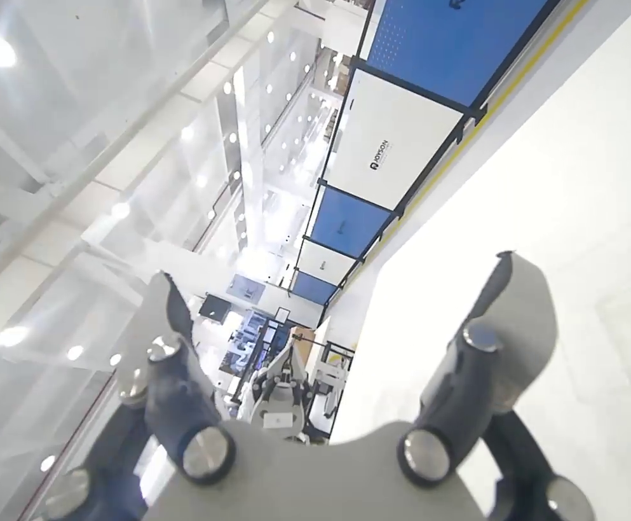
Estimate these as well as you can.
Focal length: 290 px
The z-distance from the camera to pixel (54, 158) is 3.01 meters.
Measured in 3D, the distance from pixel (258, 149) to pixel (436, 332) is 5.24 meters.
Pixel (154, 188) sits 3.97 meters from the camera.
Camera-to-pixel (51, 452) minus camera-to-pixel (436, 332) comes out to 3.78 meters.
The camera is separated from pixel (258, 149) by 5.09 meters.
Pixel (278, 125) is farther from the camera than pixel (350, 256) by 1.00 meters.
